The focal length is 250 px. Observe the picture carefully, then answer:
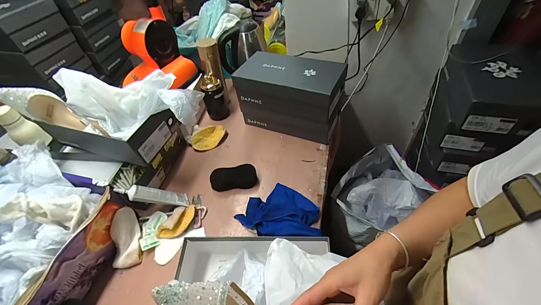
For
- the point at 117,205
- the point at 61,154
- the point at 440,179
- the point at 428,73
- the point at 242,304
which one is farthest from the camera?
the point at 428,73

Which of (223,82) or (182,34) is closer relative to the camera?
(223,82)

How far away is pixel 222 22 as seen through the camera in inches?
37.30

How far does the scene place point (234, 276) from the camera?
48.3 cm

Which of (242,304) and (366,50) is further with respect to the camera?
(366,50)

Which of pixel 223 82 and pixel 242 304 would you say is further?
pixel 223 82

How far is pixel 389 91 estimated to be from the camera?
1.026 meters

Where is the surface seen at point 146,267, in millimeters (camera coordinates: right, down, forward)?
(-283, 262, 568)

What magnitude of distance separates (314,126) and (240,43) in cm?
44.9

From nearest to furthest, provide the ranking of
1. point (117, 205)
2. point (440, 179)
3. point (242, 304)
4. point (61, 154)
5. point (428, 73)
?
point (242, 304), point (117, 205), point (61, 154), point (440, 179), point (428, 73)

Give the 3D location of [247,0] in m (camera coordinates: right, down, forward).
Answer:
(-0.110, -0.725, 1.190)

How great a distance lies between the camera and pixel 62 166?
673 millimetres

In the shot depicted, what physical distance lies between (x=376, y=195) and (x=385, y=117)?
1.799ft

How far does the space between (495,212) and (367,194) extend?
0.472m

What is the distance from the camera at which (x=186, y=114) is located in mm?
529

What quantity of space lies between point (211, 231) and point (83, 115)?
42.7 cm

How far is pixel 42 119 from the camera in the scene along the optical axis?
23.30 inches

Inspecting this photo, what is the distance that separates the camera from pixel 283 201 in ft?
2.132

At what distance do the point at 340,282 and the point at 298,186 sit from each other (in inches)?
14.64

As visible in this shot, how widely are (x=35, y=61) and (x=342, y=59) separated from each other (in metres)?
1.000

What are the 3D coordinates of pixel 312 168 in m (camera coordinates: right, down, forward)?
(0.121, 0.046, 0.710)

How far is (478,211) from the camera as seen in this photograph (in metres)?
0.258

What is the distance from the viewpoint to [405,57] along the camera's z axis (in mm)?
894
